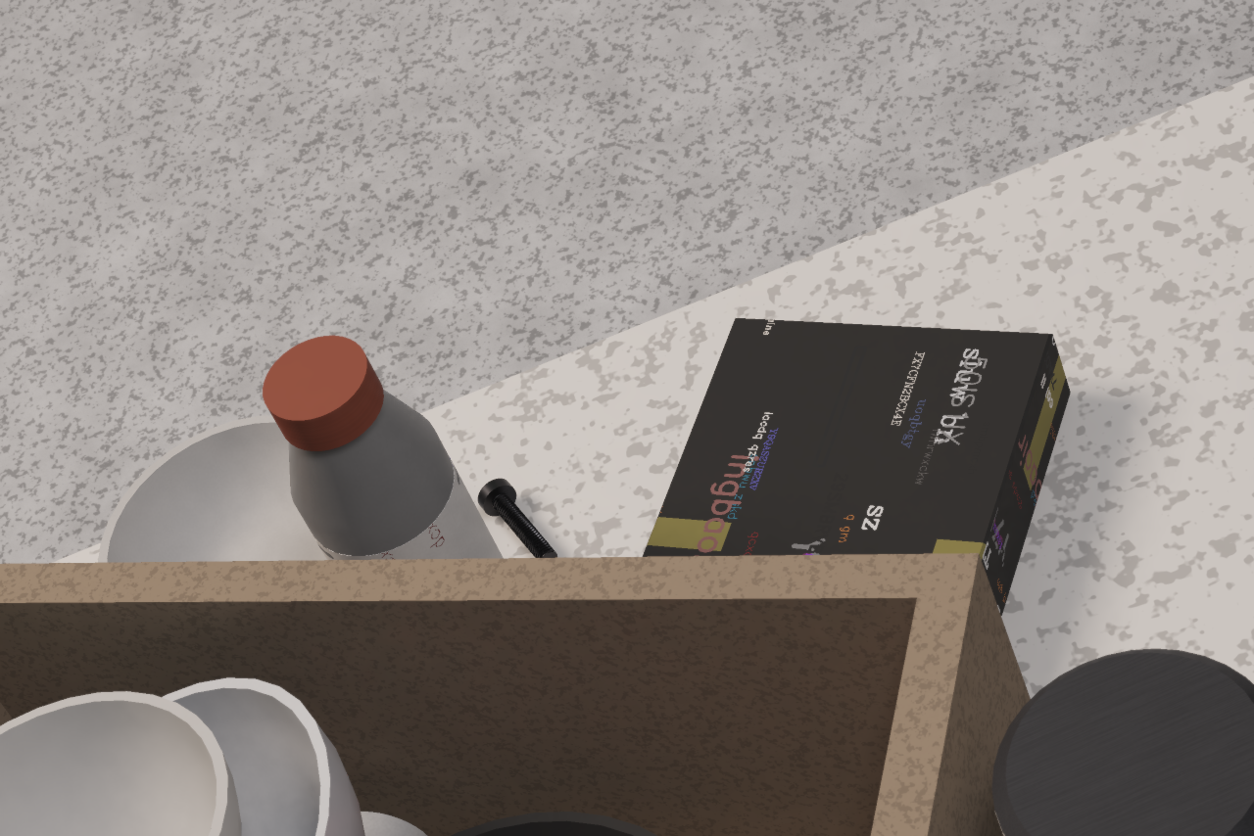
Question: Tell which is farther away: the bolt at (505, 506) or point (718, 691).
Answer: The bolt at (505, 506).

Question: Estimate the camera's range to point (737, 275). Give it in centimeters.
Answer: Approximately 213.6 centimetres.

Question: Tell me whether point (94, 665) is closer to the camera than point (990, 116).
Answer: Yes.

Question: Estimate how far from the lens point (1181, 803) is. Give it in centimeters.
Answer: Approximately 69.9 centimetres.

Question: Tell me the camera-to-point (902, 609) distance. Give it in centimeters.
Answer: Approximately 76.5 centimetres.

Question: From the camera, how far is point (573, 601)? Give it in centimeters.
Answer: Approximately 79.2 centimetres.

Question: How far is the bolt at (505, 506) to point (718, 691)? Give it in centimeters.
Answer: Approximately 18.0 centimetres.

